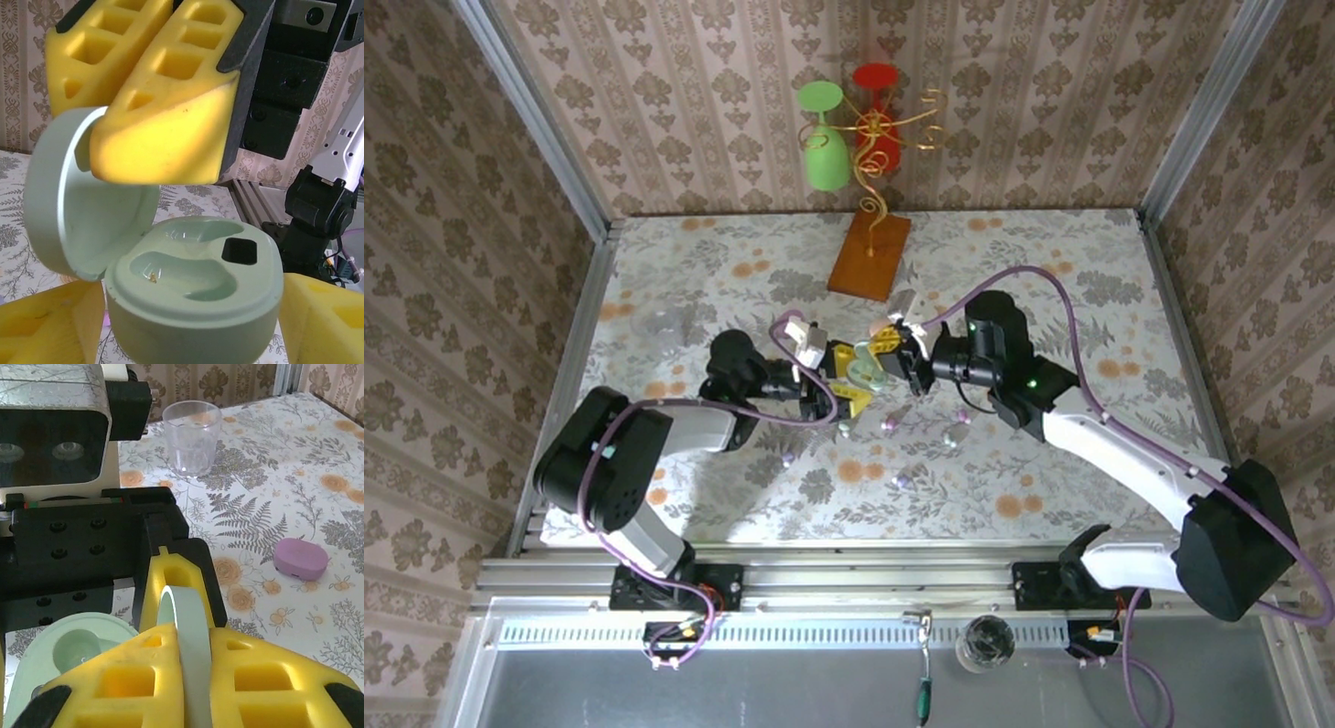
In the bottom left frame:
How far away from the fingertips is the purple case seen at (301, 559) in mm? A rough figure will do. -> 325 mm
